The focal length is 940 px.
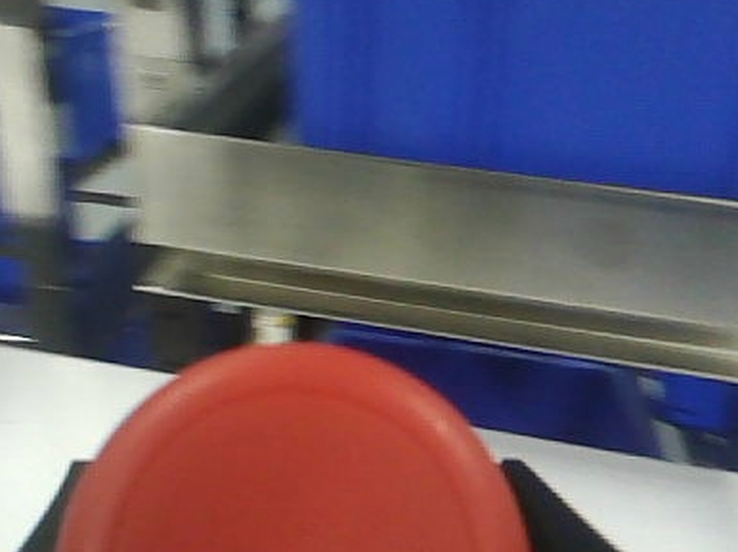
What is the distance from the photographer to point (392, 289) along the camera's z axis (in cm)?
54.0

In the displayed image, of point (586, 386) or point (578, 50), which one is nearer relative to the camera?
point (578, 50)

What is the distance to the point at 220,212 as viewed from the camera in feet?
1.699

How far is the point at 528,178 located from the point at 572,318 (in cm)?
8.8

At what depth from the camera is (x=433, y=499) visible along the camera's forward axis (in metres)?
0.086

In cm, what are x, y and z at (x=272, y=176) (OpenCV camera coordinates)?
(-5.2, -5.3, 50.5)

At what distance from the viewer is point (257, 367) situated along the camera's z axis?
3.44 inches

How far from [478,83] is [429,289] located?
0.389 feet

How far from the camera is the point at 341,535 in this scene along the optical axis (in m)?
0.084

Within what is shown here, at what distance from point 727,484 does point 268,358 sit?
0.544 m

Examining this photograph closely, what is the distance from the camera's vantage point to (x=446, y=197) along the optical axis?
19.64 inches

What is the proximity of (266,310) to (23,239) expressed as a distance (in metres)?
0.228

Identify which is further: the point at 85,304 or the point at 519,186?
the point at 85,304

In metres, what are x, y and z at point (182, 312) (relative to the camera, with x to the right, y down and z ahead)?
(-0.144, 0.028, 0.720)

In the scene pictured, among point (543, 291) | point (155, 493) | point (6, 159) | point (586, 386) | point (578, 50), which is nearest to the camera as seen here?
point (155, 493)

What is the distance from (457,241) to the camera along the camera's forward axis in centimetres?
50.9

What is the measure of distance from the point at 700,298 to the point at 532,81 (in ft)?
0.470

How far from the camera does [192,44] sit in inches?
24.41

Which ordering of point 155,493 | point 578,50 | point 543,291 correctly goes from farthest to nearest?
point 543,291 → point 578,50 → point 155,493

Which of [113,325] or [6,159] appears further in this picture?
[113,325]

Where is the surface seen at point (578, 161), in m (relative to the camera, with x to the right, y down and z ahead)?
(0.107, -0.059, 0.497)

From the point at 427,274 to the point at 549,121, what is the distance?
0.335ft

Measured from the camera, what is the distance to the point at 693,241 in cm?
49.2
